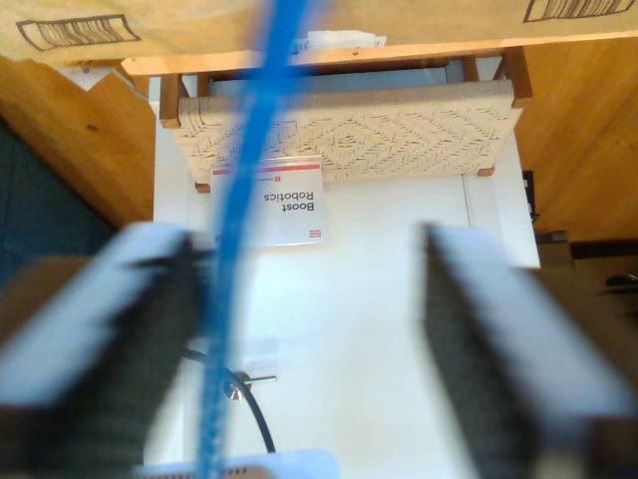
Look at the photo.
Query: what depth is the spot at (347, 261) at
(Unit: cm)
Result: roughly 157.6 cm
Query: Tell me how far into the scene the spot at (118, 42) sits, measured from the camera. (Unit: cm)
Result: roughly 44.9 cm
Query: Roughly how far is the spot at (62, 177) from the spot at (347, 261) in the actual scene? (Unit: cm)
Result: roughly 129.2 cm
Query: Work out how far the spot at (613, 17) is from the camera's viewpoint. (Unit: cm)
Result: roughly 43.2 cm
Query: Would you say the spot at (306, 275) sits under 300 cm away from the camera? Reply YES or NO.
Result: YES
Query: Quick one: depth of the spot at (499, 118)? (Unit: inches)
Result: roughly 53.6 in
